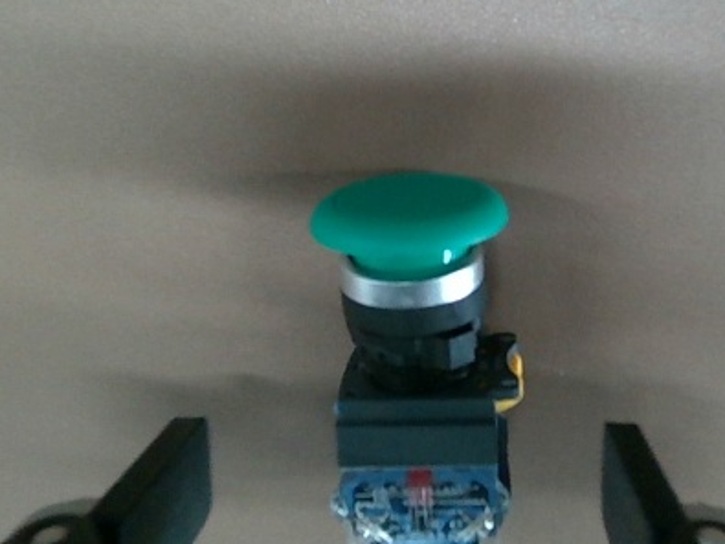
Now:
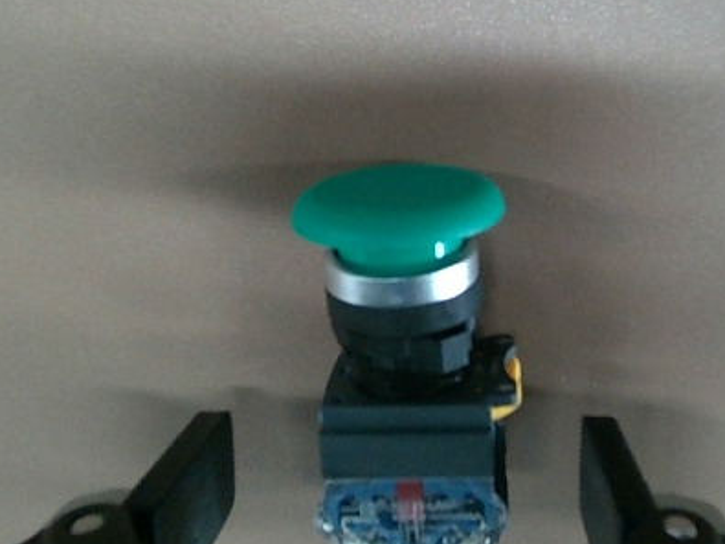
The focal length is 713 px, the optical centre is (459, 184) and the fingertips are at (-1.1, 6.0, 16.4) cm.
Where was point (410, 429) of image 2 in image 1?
[420, 420]
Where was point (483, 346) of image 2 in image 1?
[487, 343]
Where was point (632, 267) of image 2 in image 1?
[626, 267]
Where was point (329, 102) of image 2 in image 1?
[341, 111]
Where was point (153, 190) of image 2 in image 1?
[168, 185]
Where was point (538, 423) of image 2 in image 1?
[536, 409]
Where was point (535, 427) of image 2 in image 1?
[533, 413]
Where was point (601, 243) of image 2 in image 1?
[596, 245]
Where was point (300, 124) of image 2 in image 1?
[309, 123]
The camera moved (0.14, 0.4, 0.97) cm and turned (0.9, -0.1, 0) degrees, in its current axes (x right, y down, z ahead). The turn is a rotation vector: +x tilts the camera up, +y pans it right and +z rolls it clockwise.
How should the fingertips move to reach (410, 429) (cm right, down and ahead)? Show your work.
Match in image 1: (420, 420)
Lens distortion: small
With the camera's turn undone = (420, 420) rotated by (-0.9, 0.1, 0) degrees = (421, 432)
Shift in x = 421 - 410 = 11 px
Pixels from centre = 421 - 459 = -38 px
Depth = (focal length · move right - pixels from centre · move ahead) / shift = (713 · 0.14 - (-38) · 0.97) / 11 = (99.82 - (-36.86)) / 11 = 136.68 / 11 = 12.4 cm
Right of the camera = (x - centre x) · depth / focal length = (410 - 459) · 12.4 / 713 = -0.9 cm
Down from the camera = (y - centre y) · depth / focal length = (429 - 184) · 12.4 / 713 = 4.3 cm
Offset = (right, down, depth) - fingertips = (-0.9, 4.3, 12.4) - (-1.1, 6.0, 16.4) = (0.2, -1.7, -4.0) cm
Between the fingers? no
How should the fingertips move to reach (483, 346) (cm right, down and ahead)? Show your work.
Match in image 1: (487, 343)
Lens distortion: small
With the camera's turn undone = (487, 343) rotated by (-0.9, 0.1, 0) degrees = (488, 355)
Shift in y = 355 - 346 = 9 px, too small to triangulate
Estimated depth ≈ 14.8 cm
Right of the camera = (x - centre x) · depth / focal length = (483 - 459) · 14.8 / 713 = 0.5 cm
Down from the camera = (y - centre y) · depth / focal length = (346 - 184) · 14.8 / 713 = 3.4 cm
Offset = (right, down, depth) - fingertips = (0.5, 3.4, 14.8) - (-1.1, 6.0, 16.4) = (1.6, -2.6, -1.6) cm
Between the fingers? no
